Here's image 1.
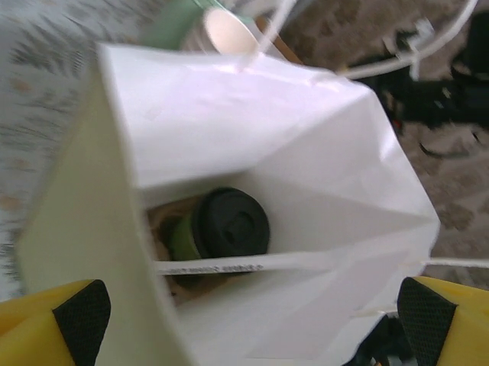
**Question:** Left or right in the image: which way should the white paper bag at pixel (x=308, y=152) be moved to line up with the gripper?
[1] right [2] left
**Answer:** 2

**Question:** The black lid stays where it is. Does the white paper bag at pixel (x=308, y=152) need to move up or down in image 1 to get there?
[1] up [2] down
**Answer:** 2

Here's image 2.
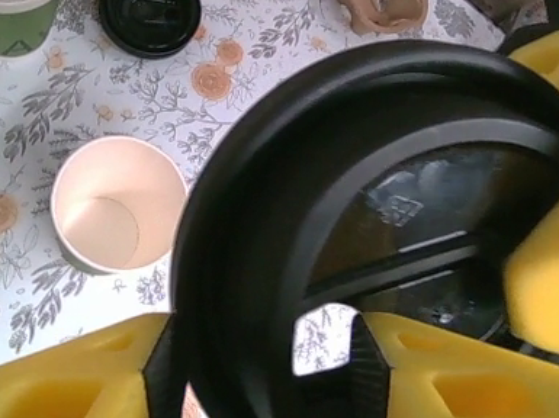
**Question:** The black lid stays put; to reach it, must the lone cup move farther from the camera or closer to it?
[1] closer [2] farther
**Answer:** 1

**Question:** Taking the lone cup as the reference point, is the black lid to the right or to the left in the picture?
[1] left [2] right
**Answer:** 2

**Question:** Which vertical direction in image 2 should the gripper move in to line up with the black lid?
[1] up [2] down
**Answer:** 1

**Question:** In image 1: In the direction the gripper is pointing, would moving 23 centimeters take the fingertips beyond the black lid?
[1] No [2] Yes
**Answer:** 2

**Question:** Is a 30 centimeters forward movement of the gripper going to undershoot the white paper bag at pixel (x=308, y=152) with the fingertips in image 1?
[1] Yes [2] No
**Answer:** 2

